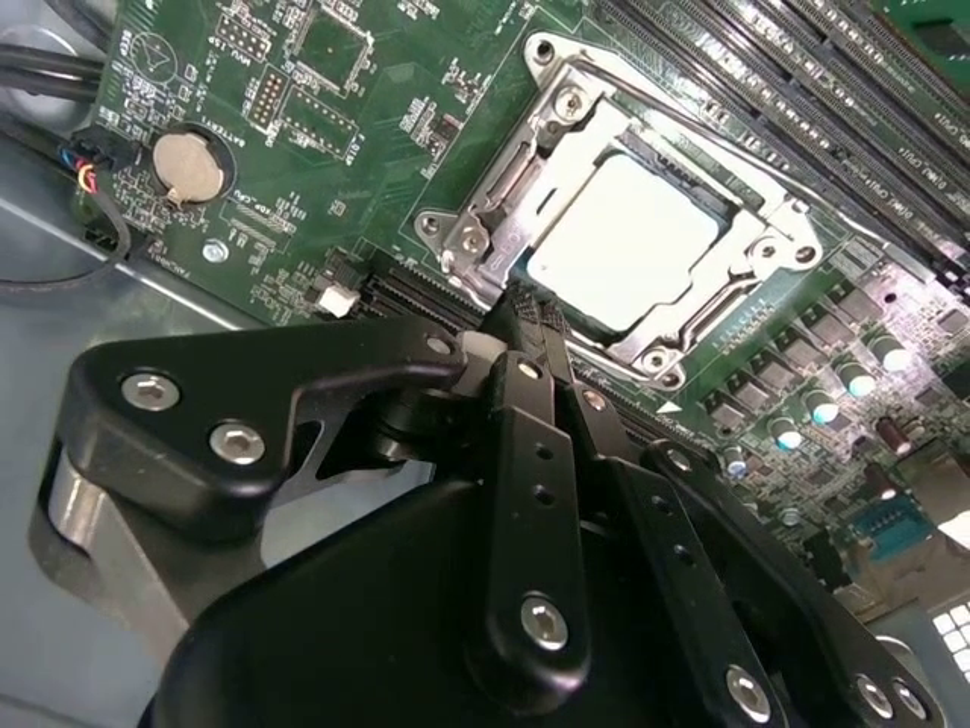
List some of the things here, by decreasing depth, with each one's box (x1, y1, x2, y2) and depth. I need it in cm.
1. black cable: [0, 191, 132, 294]; 17.3 cm
2. black cable: [0, 67, 97, 103]; 17.2 cm
3. black cable: [0, 42, 103, 82]; 17.0 cm
4. green motherboard: [95, 0, 970, 546]; 16.3 cm

